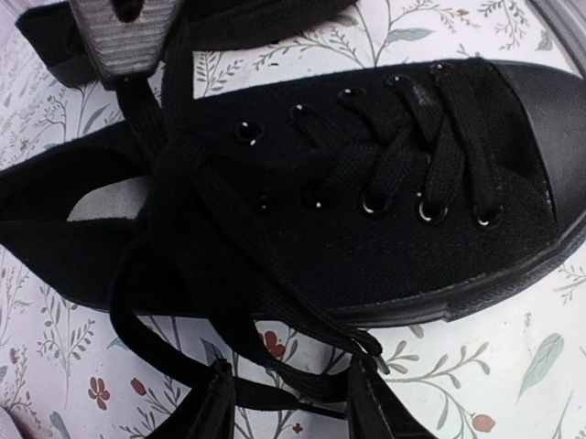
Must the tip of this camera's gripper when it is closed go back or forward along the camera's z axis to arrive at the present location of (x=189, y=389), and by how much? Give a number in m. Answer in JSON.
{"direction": "forward", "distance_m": 0.020}

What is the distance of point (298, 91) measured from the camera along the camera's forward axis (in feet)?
0.294

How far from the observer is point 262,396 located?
104 millimetres

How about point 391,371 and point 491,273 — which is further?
point 391,371

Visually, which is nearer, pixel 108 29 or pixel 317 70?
pixel 108 29

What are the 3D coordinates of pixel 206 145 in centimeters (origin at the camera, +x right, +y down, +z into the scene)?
(-1.9, -1.5, 6.7)

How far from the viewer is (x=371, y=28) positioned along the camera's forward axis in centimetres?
15.0

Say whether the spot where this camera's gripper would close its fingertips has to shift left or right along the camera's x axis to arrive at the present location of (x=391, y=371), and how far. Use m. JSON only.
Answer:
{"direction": "right", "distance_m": 0.037}

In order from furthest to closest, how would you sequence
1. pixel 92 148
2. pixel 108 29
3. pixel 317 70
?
1. pixel 317 70
2. pixel 92 148
3. pixel 108 29

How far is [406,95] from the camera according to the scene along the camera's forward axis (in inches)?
3.16

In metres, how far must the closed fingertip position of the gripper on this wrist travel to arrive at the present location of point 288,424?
0.030

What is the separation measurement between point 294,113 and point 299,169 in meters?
0.020

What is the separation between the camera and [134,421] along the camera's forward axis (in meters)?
0.112

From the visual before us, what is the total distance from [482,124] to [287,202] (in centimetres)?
6.0

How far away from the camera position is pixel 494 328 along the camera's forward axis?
0.314ft

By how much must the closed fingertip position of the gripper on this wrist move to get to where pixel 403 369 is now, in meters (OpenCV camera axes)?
(0.041, 0.005, 0.006)

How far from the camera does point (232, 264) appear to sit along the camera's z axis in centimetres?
7.3

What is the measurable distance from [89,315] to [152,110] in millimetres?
119

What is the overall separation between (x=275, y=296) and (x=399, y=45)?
5.66 inches

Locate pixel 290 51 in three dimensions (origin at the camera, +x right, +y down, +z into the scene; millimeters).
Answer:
(0, -90, 156)

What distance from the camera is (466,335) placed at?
98 mm

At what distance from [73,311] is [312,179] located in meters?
0.150

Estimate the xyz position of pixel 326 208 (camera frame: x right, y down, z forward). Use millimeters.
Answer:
(10, -2, 85)

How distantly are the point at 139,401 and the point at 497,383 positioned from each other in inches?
6.00

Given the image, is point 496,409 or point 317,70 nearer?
point 496,409

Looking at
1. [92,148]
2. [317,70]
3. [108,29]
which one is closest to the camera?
[108,29]

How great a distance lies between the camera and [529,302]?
9.5 cm
